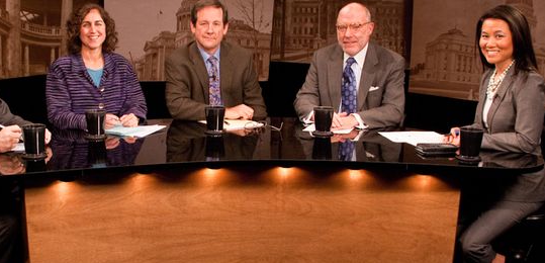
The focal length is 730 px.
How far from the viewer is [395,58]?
158 inches

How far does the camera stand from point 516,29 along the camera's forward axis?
3.34m

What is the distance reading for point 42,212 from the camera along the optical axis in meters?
2.65

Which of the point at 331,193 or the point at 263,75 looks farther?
the point at 263,75

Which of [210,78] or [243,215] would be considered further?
[210,78]

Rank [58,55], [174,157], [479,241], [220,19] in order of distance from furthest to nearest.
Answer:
[58,55], [220,19], [479,241], [174,157]

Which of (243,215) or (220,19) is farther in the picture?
(220,19)

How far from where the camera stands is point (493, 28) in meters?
3.38

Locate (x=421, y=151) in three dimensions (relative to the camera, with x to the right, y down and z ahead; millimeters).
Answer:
(607, 81, 3030)

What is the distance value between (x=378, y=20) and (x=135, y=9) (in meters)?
1.89

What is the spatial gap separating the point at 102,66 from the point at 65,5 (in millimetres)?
1774

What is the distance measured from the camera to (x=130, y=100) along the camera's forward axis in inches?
156

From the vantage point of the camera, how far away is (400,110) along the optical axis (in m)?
3.84

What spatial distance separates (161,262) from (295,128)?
1.02 metres

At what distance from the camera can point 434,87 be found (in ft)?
17.6

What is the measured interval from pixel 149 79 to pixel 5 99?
118 cm

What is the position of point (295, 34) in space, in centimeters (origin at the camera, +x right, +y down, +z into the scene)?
(19, -81, 610)

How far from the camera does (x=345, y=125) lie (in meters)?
3.55

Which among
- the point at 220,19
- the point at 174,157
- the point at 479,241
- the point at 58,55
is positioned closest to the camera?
the point at 174,157

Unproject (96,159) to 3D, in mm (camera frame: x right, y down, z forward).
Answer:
(-669, 106, 2736)

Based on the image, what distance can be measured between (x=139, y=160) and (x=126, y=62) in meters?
1.42

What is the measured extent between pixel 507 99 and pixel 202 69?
166 cm

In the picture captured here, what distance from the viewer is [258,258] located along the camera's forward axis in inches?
117
